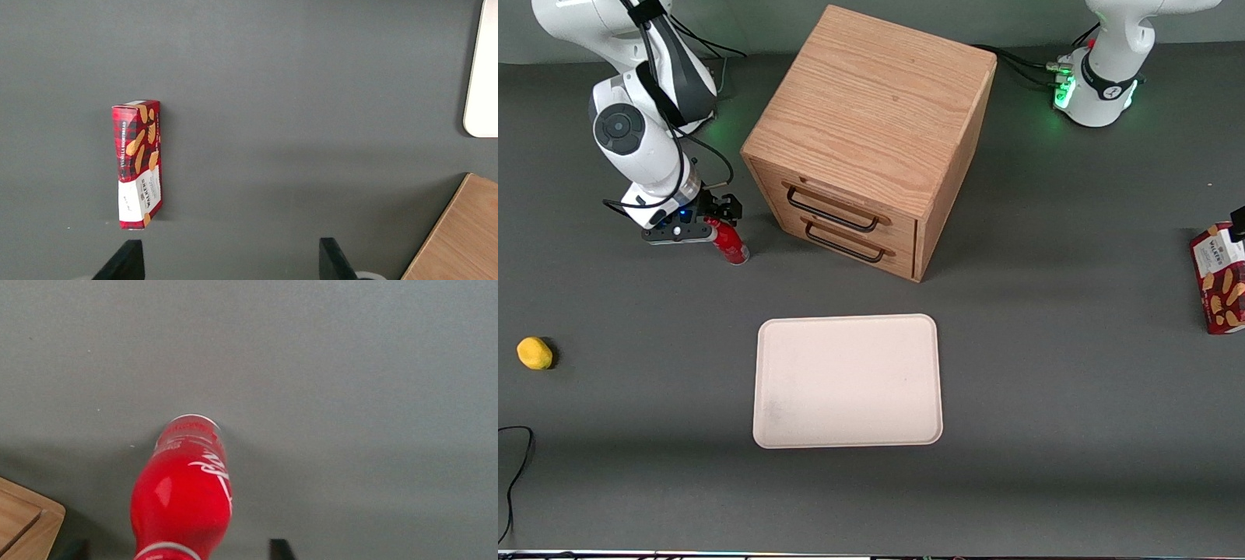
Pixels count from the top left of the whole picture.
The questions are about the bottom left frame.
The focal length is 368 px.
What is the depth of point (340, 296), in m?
0.27
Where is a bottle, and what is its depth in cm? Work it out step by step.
Pixel: (179, 500)
Edges: (130, 519), (218, 543)
Size in pixels = sqrt((218 - 130)^2 + (543 - 519)^2) = 91 px
True size: about 4.3 cm
Distance = focal length * true size / size in pixels = 368 * 4.3 / 91 = 17.4 cm
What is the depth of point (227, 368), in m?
0.28
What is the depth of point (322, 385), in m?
0.28
